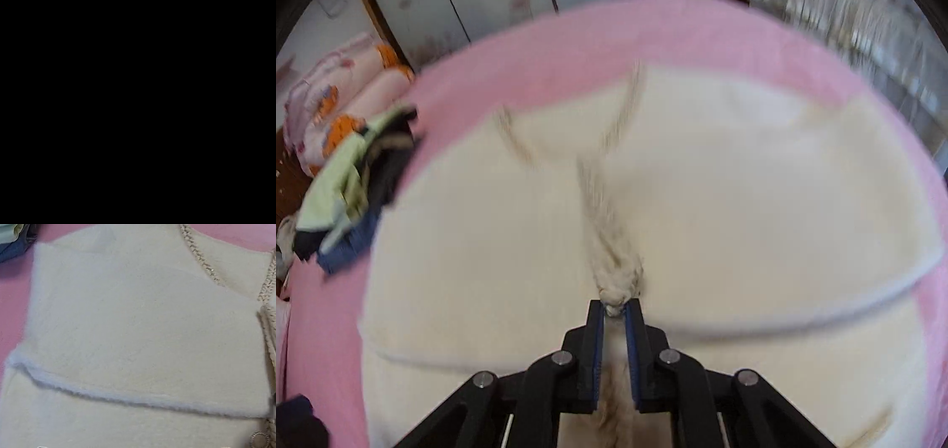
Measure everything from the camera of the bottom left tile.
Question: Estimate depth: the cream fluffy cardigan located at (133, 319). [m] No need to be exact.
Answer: 0.27 m

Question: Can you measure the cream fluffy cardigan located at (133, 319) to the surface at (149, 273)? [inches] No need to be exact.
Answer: 3 in

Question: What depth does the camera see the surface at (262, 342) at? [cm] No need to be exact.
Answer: 31 cm

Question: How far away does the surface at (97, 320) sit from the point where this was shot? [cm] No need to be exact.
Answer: 26 cm

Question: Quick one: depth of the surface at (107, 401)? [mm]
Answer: 236 mm

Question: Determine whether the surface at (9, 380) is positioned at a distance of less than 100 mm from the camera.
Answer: no

